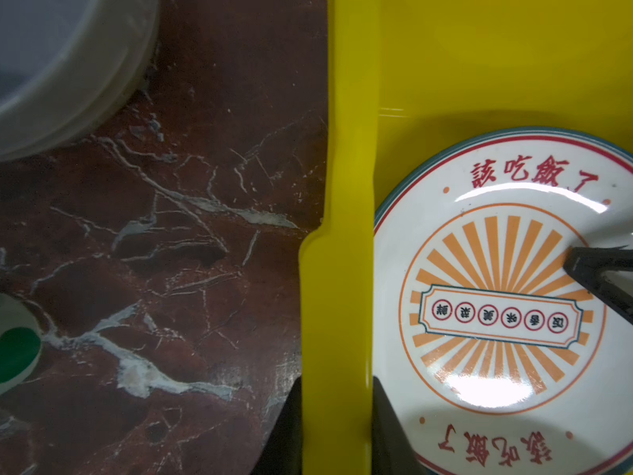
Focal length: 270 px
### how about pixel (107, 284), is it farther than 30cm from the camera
No.

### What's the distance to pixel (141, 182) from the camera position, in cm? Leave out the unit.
15.9

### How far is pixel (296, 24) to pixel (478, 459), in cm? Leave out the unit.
26.9

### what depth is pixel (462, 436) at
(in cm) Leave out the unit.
15.8

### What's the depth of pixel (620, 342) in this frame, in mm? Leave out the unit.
148

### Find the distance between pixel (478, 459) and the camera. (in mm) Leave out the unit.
155

